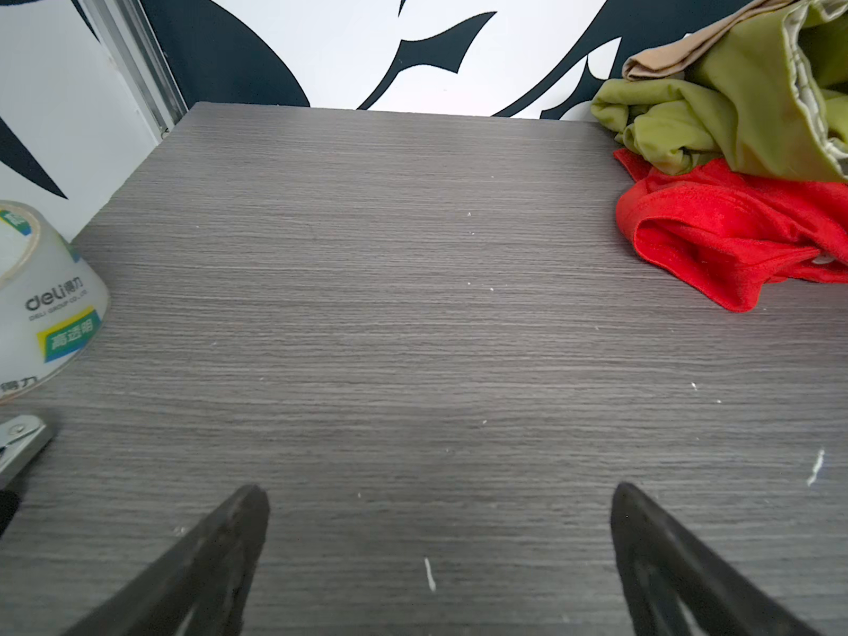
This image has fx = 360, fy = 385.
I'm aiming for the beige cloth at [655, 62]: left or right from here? right
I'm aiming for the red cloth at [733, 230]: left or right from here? right
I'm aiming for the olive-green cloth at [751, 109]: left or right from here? right
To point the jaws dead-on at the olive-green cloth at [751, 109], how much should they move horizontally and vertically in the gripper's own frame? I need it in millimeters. right by 201 mm / up by 90 mm
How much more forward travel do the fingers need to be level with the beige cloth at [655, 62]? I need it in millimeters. 286 mm
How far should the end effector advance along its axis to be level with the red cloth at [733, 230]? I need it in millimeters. 159 mm
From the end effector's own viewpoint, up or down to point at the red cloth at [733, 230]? up
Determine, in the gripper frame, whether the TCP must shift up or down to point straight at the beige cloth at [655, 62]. up
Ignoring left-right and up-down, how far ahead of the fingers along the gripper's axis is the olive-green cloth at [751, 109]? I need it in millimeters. 184 mm
